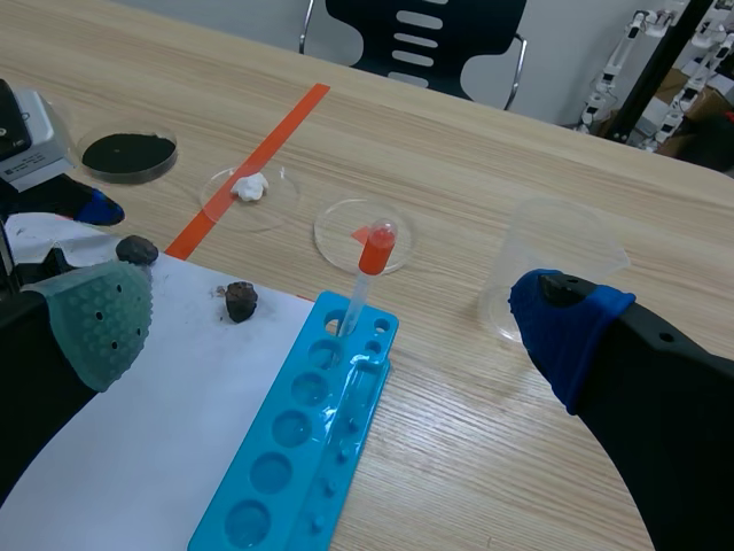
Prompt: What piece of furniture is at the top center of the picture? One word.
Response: Chair

Prompt: Relative to the blue rack @ (x=311, y=425), how far back does the surface at (x=212, y=262) sit?
Response: 14.7 cm

Prompt: Tell me the distance from the viewpoint to the surface at (x=388, y=325).
Response: 26.6 cm

Prompt: Is the surface at (x=48, y=61) located more distant from the camera compared to the surface at (x=217, y=321)? Return a boolean.
Response: true

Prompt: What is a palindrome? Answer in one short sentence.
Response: A palindrome is a word or phrase that reads the same backward as forward.

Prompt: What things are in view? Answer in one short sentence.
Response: A wooden table holds a blue rack with a dropper, clear dishes, a clear beaker, two dark lumps and white paper, with a black chair behind it.

Prompt: Seen from the camera, which is farther off, the surface at (x=428, y=57) or the surface at (x=26, y=215)?
Response: the surface at (x=428, y=57)

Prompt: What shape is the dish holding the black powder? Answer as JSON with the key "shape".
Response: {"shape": "round"}

